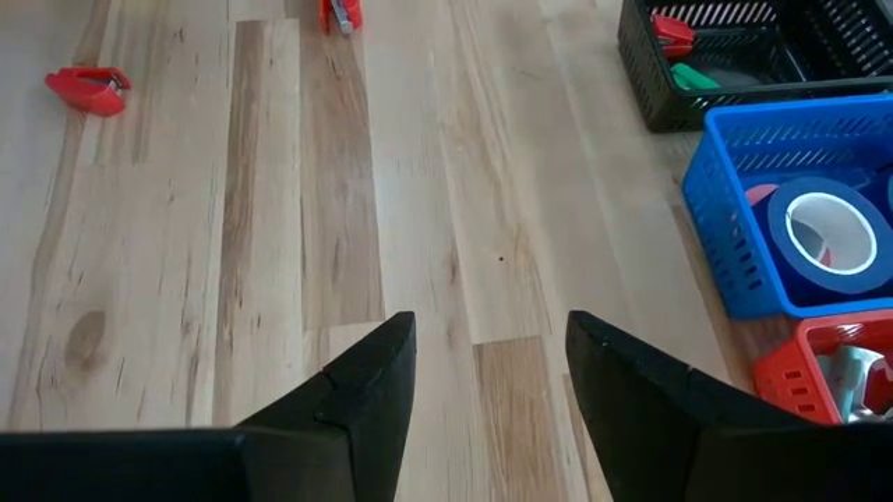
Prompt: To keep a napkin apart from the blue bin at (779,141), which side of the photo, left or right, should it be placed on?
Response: Left

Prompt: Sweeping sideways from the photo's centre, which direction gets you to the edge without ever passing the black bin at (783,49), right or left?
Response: Left

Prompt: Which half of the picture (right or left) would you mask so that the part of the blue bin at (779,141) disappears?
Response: Right

